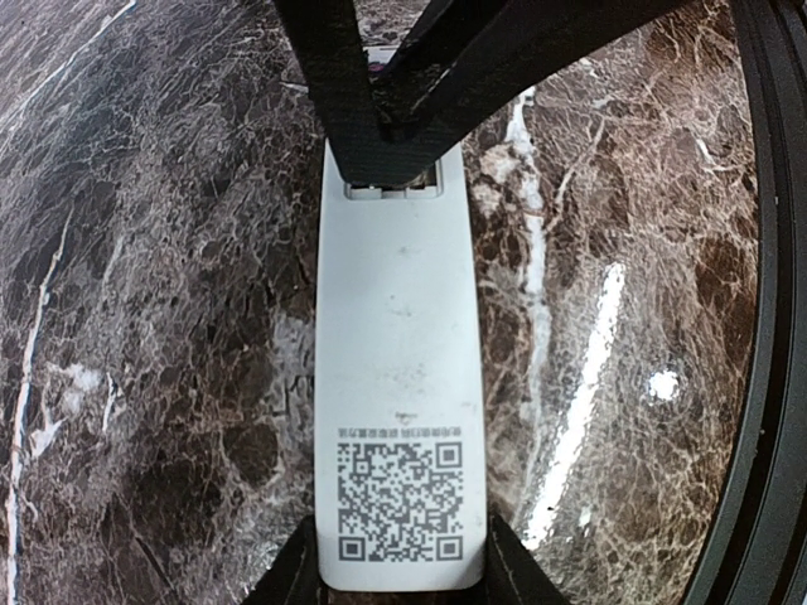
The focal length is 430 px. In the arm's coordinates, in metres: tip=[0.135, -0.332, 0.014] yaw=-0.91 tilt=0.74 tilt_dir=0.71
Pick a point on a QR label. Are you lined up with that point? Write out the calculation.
QR label: at (400, 498)
Going straight down, the gripper lands at: (403, 533)
Error right in the picture ≈ 0.000 m
Error up in the picture ≈ 0.010 m
Picture right, in the arm's axes = (cos(yaw), sin(yaw)) = (cos(-0.91), sin(-0.91)) = (0.614, -0.790)
Picture up, in the arm's axes = (-sin(yaw), cos(yaw)) = (0.790, 0.614)
Move = error right × picture right + error up × picture up = 0.000 × (0.614, -0.790) + 0.010 × (0.790, 0.614) = (0.008, 0.006) m
New position = tip + move = (0.135, -0.332) + (0.008, 0.006) = (0.143, -0.326) m
Distance to move = √(0.008² + 0.006²) = 0.010 m
Lined up (within 0.02 m)? 0.010 < 0.02, so yes
